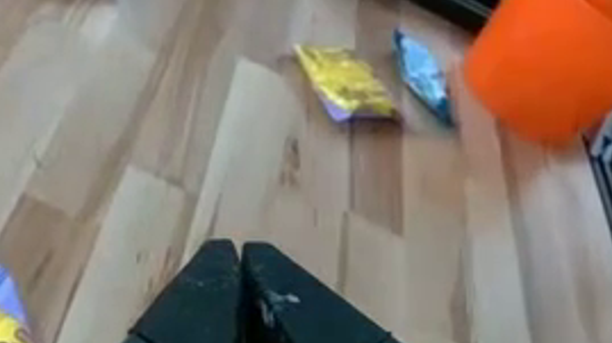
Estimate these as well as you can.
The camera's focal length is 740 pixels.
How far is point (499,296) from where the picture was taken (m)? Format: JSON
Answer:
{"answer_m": 0.489}
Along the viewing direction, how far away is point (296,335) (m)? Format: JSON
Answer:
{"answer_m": 0.076}
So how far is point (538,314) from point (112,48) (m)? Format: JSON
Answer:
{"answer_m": 0.316}
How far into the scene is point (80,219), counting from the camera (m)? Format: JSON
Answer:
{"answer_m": 0.358}
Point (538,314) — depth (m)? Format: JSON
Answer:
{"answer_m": 0.495}
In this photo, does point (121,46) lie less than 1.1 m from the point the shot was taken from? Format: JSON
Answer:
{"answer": true}
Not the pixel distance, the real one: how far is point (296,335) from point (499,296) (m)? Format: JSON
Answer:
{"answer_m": 0.433}
